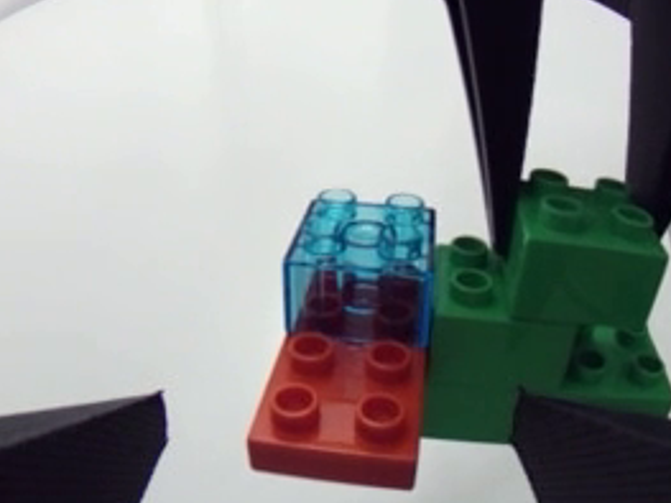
What distance is the translucent blue brick seen at (358,259) from the camera at? In inches, please. Use a full sentence.
Answer:
The scene depth at the translucent blue brick seen at (358,259) is 4.7 inches.
What would you say the width of the translucent blue brick seen at (358,259) is? In inches, please. Use a full sentence.
Answer:
The translucent blue brick seen at (358,259) is approximately 1.2 inches in width.
In this picture, how far from the camera is the small green brick seen at (585,248)? In inches, please. Use a full sentence.
Answer:
The small green brick seen at (585,248) has a depth from the camera of 4.1 inches.
